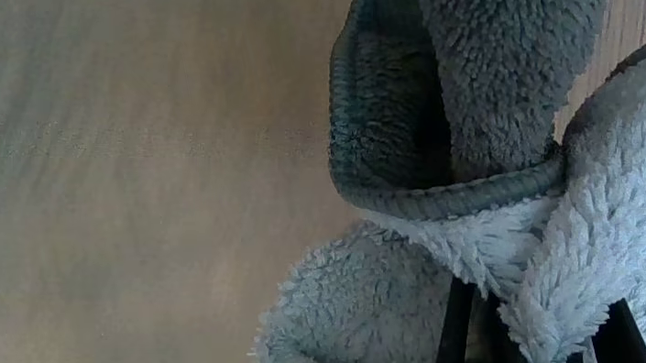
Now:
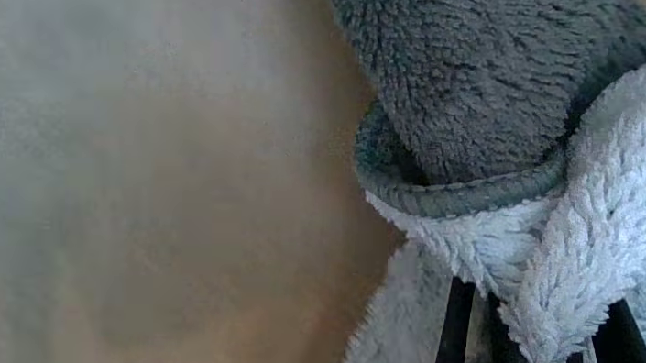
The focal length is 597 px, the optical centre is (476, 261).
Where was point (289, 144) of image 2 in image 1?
out of view
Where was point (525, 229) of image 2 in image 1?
moved
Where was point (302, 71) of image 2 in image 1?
out of view
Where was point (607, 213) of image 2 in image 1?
moved
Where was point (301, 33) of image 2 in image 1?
out of view
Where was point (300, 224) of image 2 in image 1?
out of view
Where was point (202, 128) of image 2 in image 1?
out of view
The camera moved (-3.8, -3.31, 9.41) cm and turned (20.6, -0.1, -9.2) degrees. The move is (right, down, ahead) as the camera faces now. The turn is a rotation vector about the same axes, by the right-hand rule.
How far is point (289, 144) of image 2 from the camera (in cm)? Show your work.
In image 1: out of view, so can't triangulate
Depth ≈ 13.2 cm
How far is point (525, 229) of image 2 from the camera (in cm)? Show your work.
In image 1: it moved, so can't triangulate
Depth ≈ 10.6 cm
